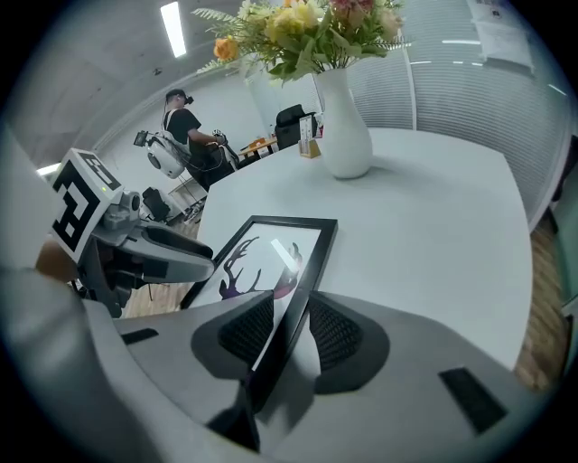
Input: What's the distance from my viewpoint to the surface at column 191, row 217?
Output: 110.4 inches
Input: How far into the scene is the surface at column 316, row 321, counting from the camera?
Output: 3.8 inches
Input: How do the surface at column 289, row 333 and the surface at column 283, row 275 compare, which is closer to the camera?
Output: the surface at column 289, row 333
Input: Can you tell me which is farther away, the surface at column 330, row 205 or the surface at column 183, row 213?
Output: the surface at column 183, row 213
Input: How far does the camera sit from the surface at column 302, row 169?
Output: 15.0 inches
